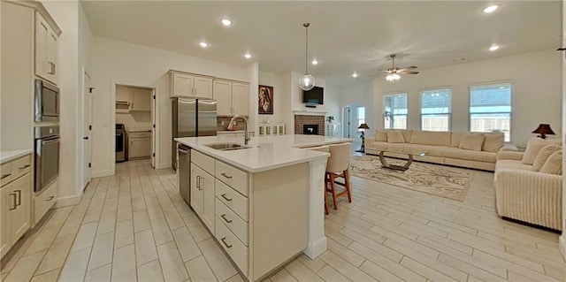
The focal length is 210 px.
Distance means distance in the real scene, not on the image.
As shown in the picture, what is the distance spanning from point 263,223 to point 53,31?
345cm

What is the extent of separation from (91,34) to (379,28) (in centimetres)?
545

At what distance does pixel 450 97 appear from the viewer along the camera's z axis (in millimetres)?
6516

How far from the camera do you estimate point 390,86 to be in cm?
776

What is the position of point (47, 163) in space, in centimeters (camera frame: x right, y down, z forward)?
(-262, 26, 238)

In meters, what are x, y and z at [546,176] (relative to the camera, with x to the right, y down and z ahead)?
(2.76, 0.37, 2.24)

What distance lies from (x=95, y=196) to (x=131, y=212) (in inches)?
41.1

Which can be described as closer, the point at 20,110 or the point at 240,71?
the point at 20,110

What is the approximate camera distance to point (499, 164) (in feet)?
11.8

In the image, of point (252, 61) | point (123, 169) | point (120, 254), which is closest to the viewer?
point (120, 254)

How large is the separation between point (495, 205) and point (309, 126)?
5.61 metres

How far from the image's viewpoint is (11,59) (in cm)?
208

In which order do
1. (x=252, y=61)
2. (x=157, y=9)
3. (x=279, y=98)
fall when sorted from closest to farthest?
1. (x=157, y=9)
2. (x=252, y=61)
3. (x=279, y=98)

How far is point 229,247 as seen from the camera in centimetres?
168

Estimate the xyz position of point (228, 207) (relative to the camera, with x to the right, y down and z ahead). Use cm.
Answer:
(-43, 52, 169)

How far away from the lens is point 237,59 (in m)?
5.76

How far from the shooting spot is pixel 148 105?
6.33 metres

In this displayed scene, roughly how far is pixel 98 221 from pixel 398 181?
4.57m

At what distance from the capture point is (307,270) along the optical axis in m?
1.64

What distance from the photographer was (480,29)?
391 cm

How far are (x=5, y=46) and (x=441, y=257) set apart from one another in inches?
173

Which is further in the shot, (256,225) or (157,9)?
(157,9)

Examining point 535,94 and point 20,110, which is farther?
point 535,94
